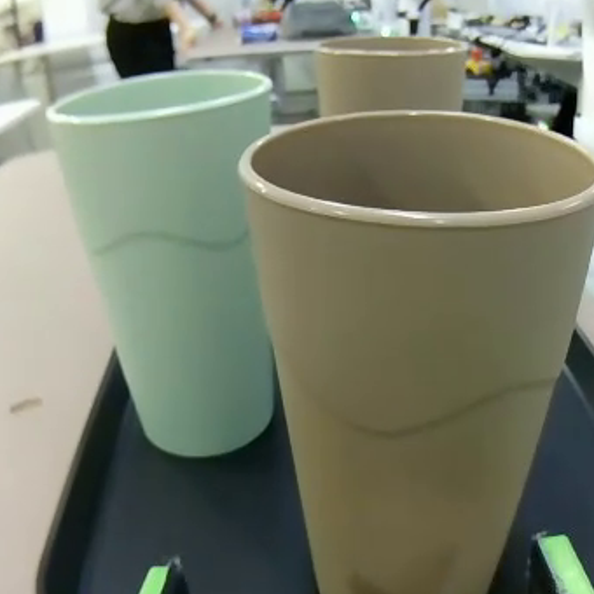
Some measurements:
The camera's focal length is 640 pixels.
- What sign is the cup's horizontal offset from centre if rightward counts as positive, positive or negative?
= positive
- Someone directly behind the camera, looking where it looks, wants to face the cup. Should they turn right or left?
= right
